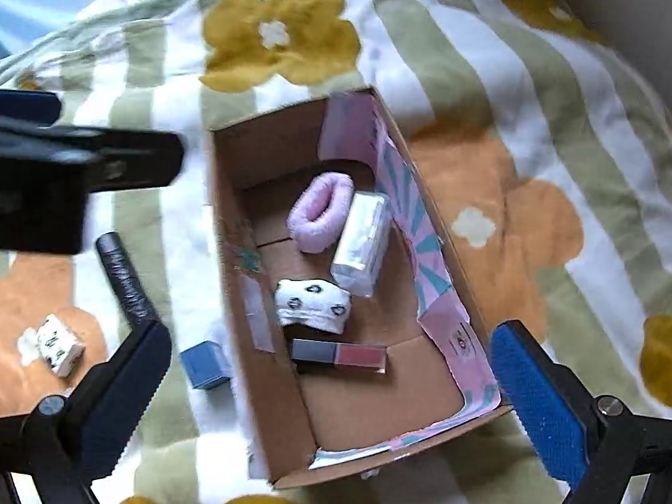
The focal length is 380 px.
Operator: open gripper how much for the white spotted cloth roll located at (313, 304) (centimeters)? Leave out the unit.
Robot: 4.4
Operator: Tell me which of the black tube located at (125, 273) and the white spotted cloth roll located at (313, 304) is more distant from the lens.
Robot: black tube
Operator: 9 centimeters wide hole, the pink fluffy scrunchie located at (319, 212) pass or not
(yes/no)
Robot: Yes
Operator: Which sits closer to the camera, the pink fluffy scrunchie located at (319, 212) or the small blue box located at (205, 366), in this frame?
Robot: small blue box
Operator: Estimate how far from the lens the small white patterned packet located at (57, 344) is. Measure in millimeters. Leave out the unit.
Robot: 326
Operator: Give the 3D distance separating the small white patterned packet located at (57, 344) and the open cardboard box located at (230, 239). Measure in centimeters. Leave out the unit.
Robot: 25.7
